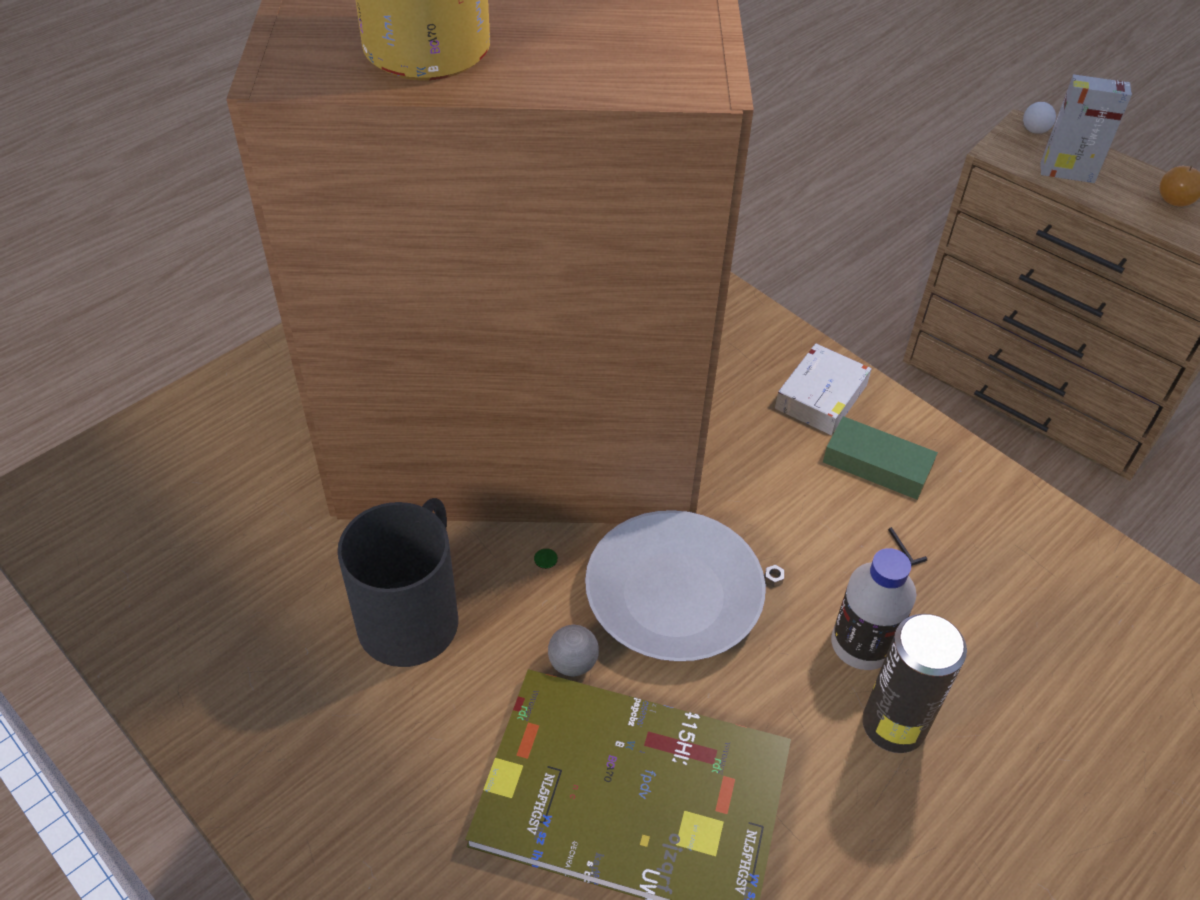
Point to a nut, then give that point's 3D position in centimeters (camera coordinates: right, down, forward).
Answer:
(774, 571), at (15.8, 11.0, 107.1)

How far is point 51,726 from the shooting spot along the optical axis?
1966 millimetres

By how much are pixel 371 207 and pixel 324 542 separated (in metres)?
0.375

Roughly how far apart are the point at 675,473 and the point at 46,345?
196.3cm

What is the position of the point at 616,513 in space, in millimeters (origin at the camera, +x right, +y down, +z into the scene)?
(15, 59, 1094)

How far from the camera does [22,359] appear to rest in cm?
251.0

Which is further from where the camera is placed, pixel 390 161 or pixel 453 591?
pixel 453 591

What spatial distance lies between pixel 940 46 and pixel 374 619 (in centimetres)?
300.6

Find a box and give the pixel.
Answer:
(822, 388)

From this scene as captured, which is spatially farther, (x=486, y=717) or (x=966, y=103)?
(x=966, y=103)

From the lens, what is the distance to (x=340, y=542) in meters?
0.944

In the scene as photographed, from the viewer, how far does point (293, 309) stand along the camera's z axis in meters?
0.899

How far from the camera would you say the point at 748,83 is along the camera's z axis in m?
0.789

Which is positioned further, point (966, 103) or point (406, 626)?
point (966, 103)

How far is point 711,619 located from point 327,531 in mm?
362

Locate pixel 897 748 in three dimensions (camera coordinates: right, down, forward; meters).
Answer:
(0.240, 0.240, 0.952)

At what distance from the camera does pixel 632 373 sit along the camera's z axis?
3.124ft

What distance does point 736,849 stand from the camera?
35.09 inches

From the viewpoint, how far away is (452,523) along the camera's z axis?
1.101 metres
